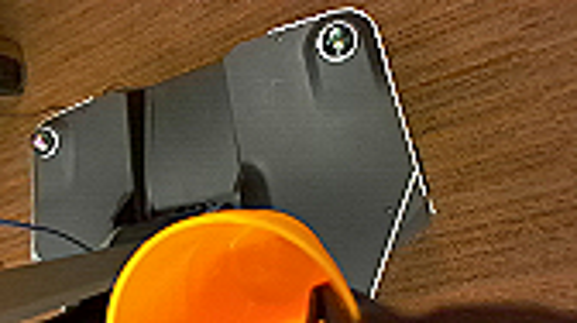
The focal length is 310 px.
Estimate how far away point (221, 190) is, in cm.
48.2
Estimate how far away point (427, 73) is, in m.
0.505
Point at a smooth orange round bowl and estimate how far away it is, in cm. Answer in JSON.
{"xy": [231, 266], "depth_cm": 15.5}
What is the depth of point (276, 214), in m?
0.132
